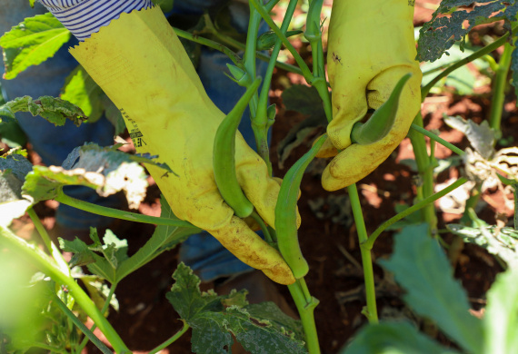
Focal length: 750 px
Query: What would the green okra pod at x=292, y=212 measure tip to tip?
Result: 12.4 centimeters.
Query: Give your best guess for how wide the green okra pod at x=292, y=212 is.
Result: 1.8 centimeters.
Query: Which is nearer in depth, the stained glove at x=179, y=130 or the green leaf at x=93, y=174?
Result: The green leaf.
